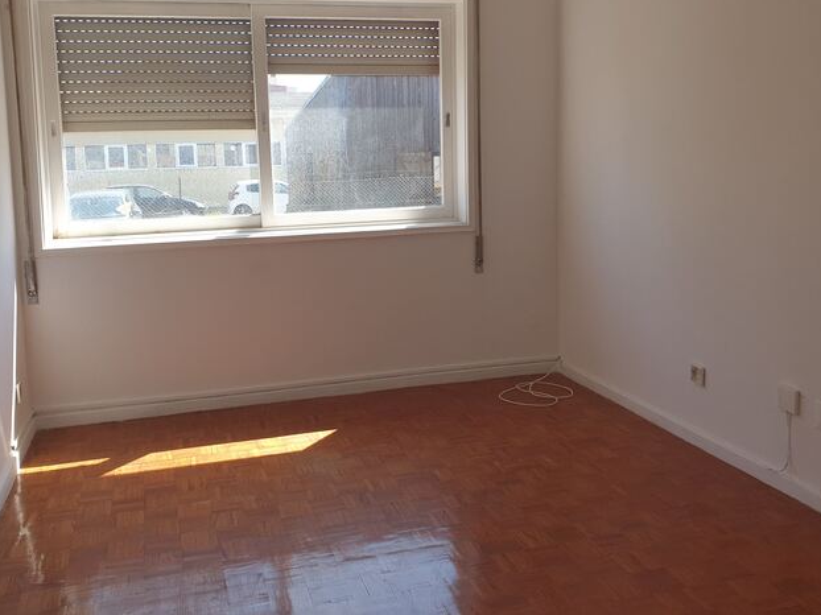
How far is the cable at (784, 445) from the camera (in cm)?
287.3
